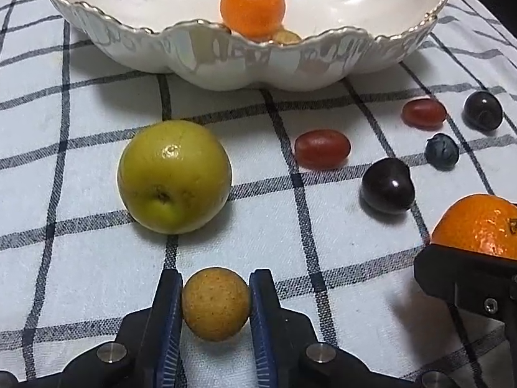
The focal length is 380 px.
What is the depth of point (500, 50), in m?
0.264
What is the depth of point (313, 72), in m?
0.176
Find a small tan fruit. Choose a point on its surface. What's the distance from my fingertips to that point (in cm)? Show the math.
Where the fingertips would meet: at (213, 284), depth: about 13.1 cm
Small tan fruit: at (215, 304), depth: about 10.8 cm
Forward = object depth - fingertip depth = 10.8 - 13.1 = -2.3 cm
Right of the fingertips: about 0.1 cm
Down from the fingertips: about 0.0 cm
Total distance = sqrt(forward^2 + right^2 + down^2) = sqrt((-2.3)^2 + 0.1^2 + 0.0^2) = 2.3 cm
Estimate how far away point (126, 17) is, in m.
0.265
